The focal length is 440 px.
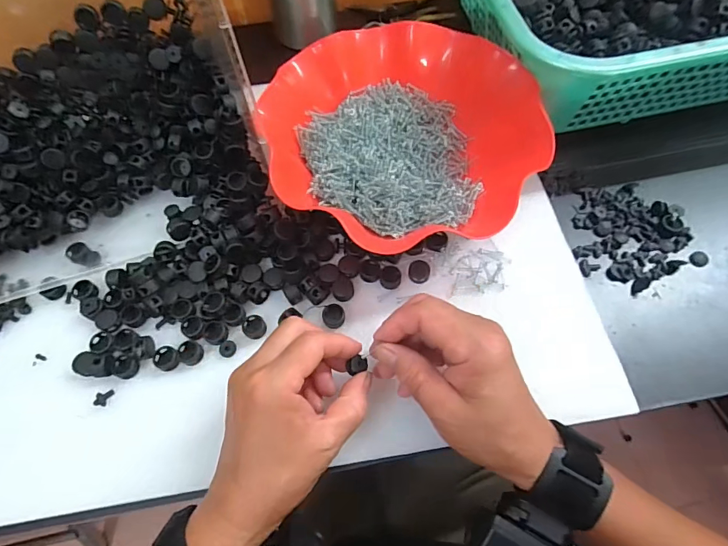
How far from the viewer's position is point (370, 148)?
374 millimetres

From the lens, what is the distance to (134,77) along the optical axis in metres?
0.38

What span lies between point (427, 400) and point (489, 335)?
51mm

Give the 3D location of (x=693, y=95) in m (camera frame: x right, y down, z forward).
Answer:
(0.298, -0.161, 0.393)

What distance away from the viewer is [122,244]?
0.38 meters

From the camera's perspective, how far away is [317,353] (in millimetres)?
256

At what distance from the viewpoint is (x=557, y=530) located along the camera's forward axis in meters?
0.25

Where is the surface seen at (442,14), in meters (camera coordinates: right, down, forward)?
(0.092, -0.305, 0.513)

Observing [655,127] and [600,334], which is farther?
[655,127]

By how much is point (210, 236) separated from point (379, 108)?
0.19 metres

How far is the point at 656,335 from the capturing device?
33.1 centimetres

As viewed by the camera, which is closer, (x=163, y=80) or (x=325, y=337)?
(x=325, y=337)

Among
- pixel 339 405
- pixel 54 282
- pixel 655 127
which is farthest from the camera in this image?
pixel 655 127

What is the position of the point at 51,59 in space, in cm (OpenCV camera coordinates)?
(-25.5, -17.5, 35.6)

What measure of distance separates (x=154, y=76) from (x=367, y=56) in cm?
18.9

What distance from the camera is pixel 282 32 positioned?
1.621 feet

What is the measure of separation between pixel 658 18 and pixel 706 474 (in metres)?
1.13

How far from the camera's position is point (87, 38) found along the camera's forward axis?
1.162 feet

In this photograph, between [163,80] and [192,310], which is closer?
[192,310]

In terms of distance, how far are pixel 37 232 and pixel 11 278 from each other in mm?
43

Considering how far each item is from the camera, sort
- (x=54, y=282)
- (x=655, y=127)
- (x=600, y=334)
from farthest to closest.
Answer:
(x=655, y=127)
(x=54, y=282)
(x=600, y=334)

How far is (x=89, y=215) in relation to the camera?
37.4cm
